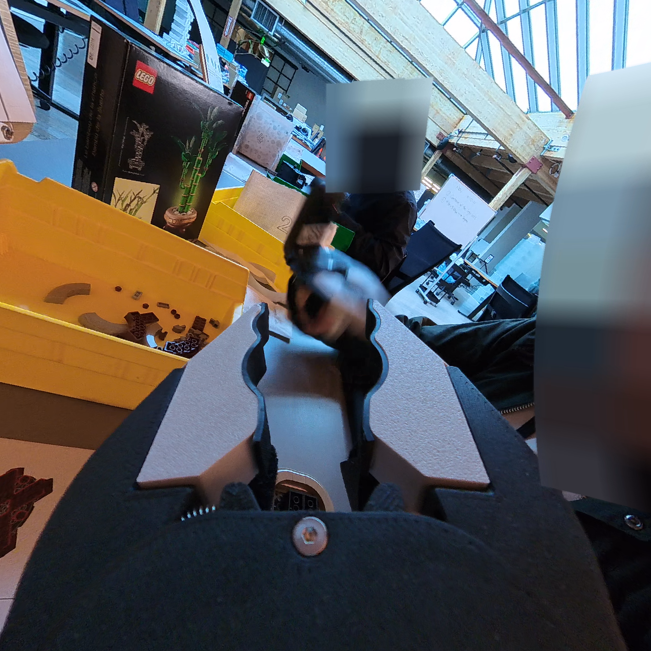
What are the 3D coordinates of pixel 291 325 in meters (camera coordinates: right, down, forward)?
(-0.065, 0.001, 0.569)

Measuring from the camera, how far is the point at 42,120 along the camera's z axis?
206.9 centimetres

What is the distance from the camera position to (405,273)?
1417 mm

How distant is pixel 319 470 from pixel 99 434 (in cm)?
23.6

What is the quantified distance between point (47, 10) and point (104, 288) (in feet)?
8.570

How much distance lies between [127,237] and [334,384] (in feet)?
1.218

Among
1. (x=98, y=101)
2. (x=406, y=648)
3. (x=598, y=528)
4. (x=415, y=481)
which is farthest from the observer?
(x=98, y=101)

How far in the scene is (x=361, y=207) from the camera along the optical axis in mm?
1196

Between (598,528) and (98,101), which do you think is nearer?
(598,528)

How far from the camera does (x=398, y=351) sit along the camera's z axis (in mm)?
100

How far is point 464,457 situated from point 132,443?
3.02 inches

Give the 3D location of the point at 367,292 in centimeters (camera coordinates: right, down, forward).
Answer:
(4.7, -3.6, 33.3)

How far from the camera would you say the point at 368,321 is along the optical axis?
12.4 cm

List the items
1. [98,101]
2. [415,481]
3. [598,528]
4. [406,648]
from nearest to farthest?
[406,648] → [415,481] → [598,528] → [98,101]

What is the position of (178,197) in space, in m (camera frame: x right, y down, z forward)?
(-0.237, -0.204, 0.474)

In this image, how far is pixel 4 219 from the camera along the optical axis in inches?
12.87

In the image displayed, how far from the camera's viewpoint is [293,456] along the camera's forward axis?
14.07 inches

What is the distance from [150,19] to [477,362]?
713.1 centimetres

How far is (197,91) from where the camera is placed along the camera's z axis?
0.395 meters

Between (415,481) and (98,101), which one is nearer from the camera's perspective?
(415,481)

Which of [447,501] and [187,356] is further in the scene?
[187,356]

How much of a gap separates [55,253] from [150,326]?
147 millimetres

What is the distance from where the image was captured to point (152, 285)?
408 millimetres
